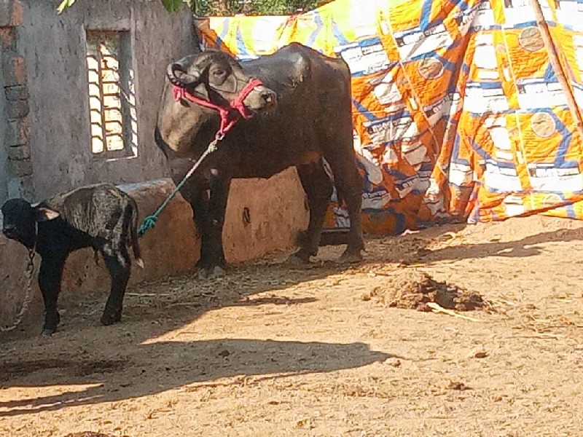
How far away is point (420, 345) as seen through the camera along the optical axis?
643cm

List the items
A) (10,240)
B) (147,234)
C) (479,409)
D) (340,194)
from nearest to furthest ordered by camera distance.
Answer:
(479,409), (10,240), (147,234), (340,194)

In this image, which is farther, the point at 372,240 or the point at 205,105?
the point at 372,240

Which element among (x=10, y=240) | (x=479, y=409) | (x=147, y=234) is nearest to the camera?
(x=479, y=409)

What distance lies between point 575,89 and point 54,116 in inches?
206

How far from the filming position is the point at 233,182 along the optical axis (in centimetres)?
1061

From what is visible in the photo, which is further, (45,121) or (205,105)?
(45,121)

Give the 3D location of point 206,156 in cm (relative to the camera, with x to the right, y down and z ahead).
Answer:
(-70, -51, 934)

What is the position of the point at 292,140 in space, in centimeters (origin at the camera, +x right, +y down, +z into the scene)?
(1, -68, 995)

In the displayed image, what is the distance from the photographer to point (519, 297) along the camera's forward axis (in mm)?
8180

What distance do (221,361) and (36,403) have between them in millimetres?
1120

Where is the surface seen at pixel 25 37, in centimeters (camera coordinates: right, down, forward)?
(-253, -172, 1078)

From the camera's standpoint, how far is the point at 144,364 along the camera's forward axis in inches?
240

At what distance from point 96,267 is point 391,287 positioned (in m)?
2.20

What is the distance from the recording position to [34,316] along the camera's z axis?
759 cm

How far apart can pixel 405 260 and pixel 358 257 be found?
43 cm

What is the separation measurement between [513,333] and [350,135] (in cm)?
399

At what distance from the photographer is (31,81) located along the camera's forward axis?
10.9 meters

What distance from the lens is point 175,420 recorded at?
16.2ft

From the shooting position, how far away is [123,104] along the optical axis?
12.6 metres

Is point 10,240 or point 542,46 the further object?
point 542,46

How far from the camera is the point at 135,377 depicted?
579cm

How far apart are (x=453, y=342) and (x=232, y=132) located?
12.0 ft
